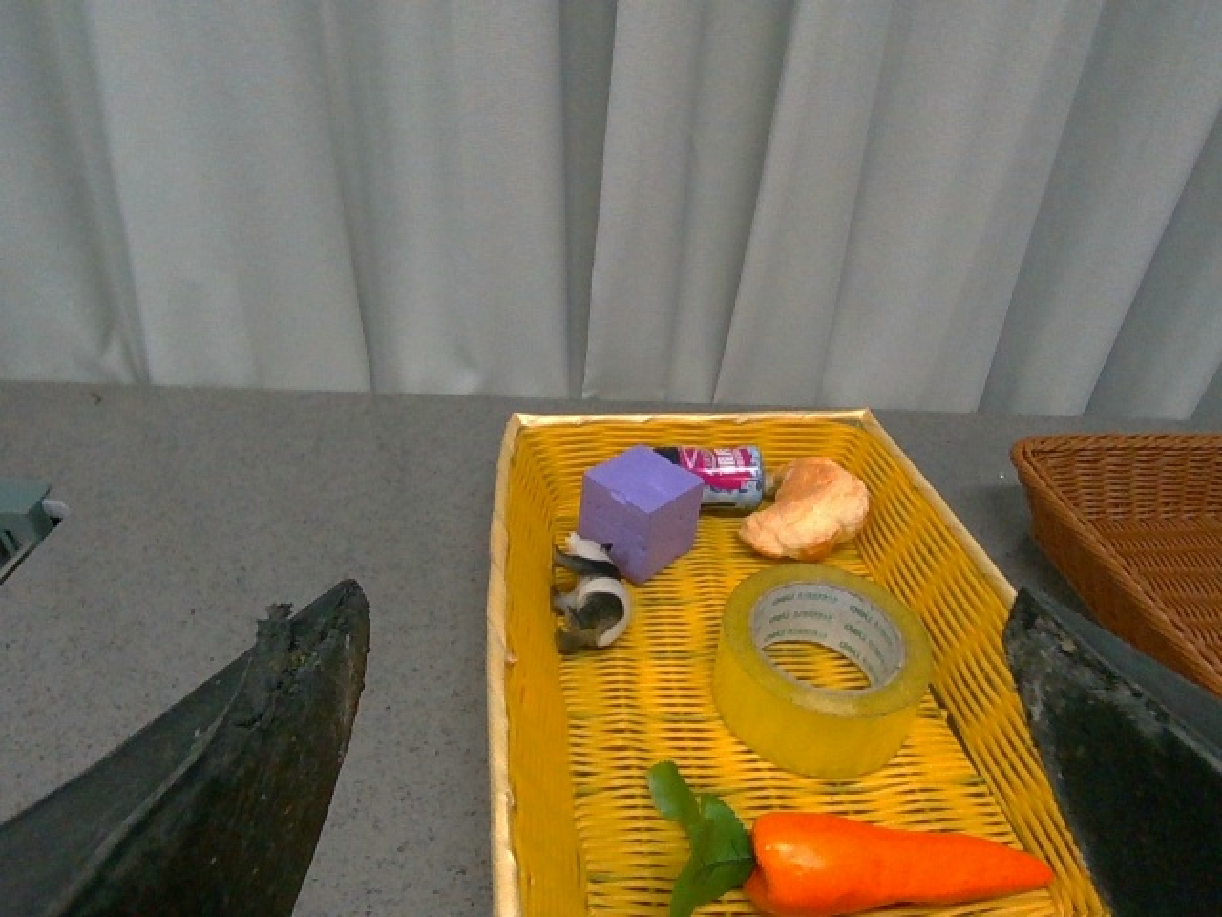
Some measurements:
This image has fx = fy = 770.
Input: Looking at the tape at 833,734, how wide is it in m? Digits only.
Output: 0.099
